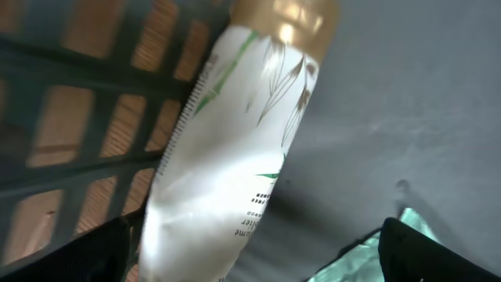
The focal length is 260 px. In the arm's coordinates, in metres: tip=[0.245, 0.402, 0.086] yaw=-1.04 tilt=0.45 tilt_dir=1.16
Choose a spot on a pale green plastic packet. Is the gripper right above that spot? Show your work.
Pale green plastic packet: pixel (357, 267)
Going straight down, the gripper lands at: (262, 210)
Offset right in the picture ≈ 0.047 m
Offset up in the picture ≈ -0.039 m
Picture right, in the arm's axes = (cos(yaw), sin(yaw)) = (cos(-1.04), sin(-1.04)) = (0.506, -0.862)
Picture up, in the arm's axes = (-sin(yaw), cos(yaw)) = (0.862, 0.506)
Move = offset right · picture right + offset up · picture up = 0.047 · (0.506, -0.862) + (-0.039) · (0.862, 0.506) = (-0.010, -0.060) m
Target = tip + move = (0.245, 0.402) + (-0.010, -0.060) = (0.235, 0.342) m
Length of the move = √((-0.010)² + (-0.060)²) = 0.061 m
Lined up (within 0.02 m)? 0.061 ≥ 0.02, so no
